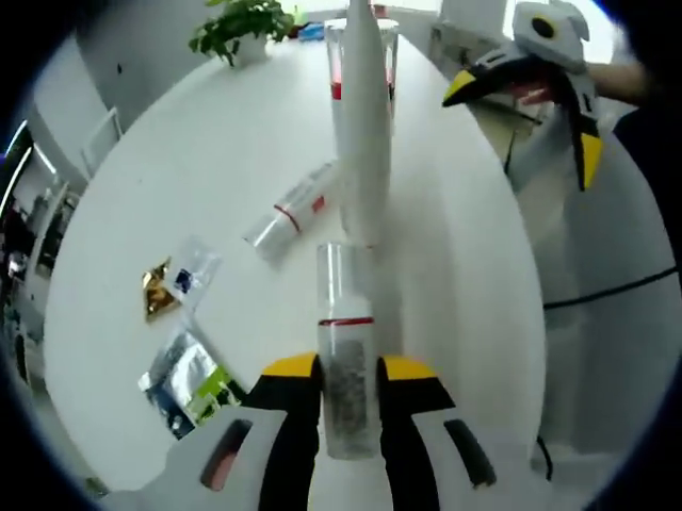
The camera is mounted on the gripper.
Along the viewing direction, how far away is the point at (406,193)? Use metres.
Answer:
0.230
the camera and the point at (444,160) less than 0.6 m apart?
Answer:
yep
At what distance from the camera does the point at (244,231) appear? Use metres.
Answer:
0.220
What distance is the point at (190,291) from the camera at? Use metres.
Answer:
0.191
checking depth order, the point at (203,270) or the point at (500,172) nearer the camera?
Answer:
point at (203,270)
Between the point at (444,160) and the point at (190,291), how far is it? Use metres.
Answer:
0.331
